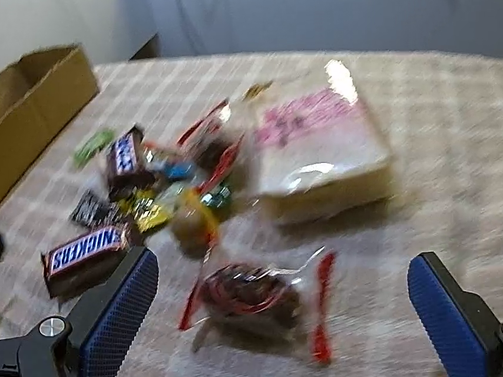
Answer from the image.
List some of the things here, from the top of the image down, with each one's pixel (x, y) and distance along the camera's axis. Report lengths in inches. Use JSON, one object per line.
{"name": "green wrapped candy", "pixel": [103, 137], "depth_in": 12.5}
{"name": "square plastic-wrapped package", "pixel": [321, 153], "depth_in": 8.5}
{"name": "Snickers bar", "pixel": [126, 171], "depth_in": 9.8}
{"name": "green wrapped candy", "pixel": [219, 200], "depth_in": 9.4}
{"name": "black candy wrapper", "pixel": [92, 212], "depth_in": 9.5}
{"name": "yellow wrapped candy", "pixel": [148, 214], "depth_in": 9.3}
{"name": "Snickers bar", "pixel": [80, 264], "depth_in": 7.6}
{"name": "red clear candy packet", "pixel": [249, 294], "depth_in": 6.0}

